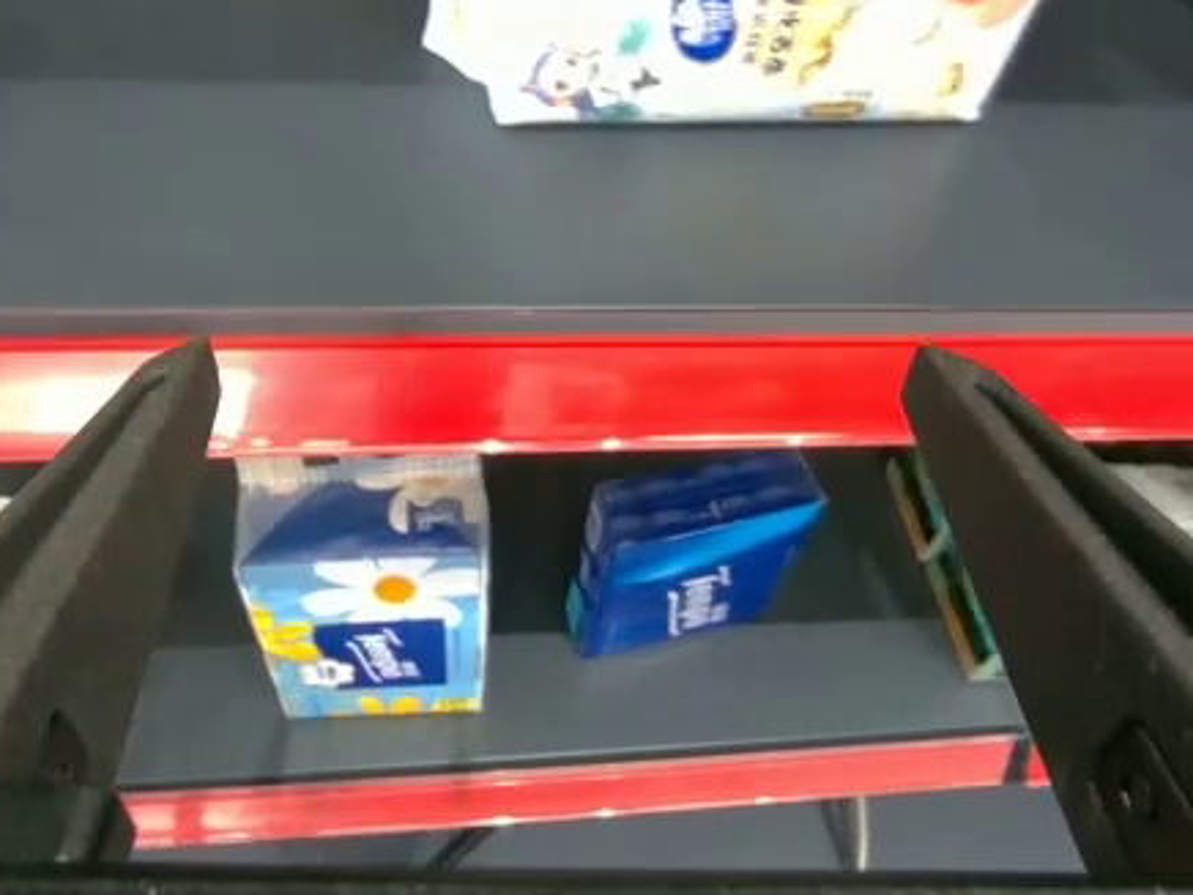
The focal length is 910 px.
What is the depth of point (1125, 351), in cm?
31.2
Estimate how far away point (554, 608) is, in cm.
69.5
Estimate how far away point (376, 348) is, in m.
0.288
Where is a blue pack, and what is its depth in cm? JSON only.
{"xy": [696, 554], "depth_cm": 58.4}
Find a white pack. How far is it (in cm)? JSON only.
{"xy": [740, 20], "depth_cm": 33.6}
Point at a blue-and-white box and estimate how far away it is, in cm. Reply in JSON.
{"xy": [362, 581], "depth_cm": 50.2}
